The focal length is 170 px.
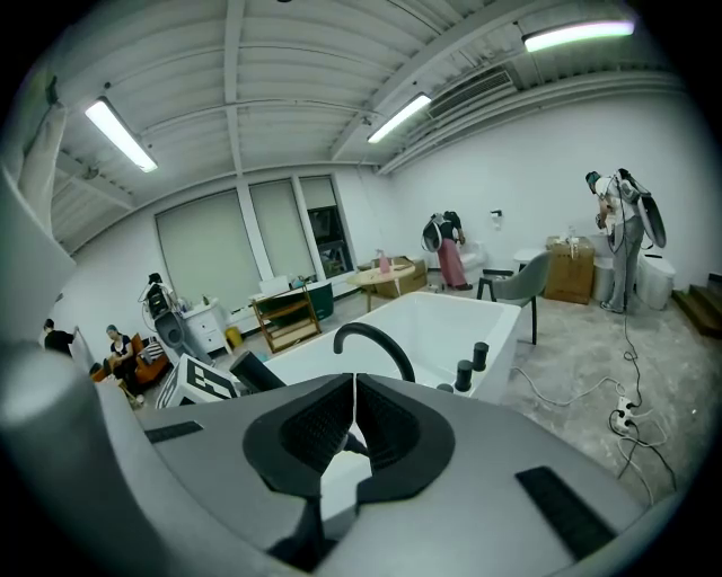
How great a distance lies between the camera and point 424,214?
3260mm

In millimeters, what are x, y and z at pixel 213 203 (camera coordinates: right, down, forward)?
(-2428, -1436, 2167)

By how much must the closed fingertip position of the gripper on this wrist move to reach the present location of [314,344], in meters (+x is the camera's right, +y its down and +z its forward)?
(-0.227, 0.237, 0.748)

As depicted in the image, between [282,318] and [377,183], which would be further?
[377,183]

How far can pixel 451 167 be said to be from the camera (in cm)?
243.3

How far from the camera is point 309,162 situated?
2.512 metres

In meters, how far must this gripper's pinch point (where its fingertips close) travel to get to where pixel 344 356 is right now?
0.870

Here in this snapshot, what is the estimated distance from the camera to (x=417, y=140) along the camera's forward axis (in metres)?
2.408

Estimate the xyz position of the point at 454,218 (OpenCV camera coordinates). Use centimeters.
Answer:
(143.3, -106.9, 226.9)

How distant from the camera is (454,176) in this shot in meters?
2.472

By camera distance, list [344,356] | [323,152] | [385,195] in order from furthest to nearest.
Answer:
[385,195], [323,152], [344,356]

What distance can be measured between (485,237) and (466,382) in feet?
9.784

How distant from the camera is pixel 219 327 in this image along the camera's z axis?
2.005 metres

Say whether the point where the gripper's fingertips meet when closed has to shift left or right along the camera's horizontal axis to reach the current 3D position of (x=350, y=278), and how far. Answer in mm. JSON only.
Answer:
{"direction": "left", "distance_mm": 67}

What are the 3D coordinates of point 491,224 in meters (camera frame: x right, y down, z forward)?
(2.160, -1.048, 2.279)

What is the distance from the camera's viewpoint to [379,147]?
274.9 cm

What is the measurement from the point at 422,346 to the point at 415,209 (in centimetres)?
320.8

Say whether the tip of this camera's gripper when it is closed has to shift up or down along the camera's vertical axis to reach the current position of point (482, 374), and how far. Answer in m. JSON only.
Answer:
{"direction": "down", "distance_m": 0.202}

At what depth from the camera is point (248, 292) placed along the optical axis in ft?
8.653

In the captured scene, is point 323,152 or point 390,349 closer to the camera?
point 390,349

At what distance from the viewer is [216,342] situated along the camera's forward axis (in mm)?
1951

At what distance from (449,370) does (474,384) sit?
622 millimetres

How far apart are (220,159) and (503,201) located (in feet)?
14.114

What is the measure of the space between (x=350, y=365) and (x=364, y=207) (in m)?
3.214

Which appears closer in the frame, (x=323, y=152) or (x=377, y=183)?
(x=323, y=152)

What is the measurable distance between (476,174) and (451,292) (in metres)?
2.020

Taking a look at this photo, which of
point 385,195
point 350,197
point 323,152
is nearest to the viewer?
point 323,152
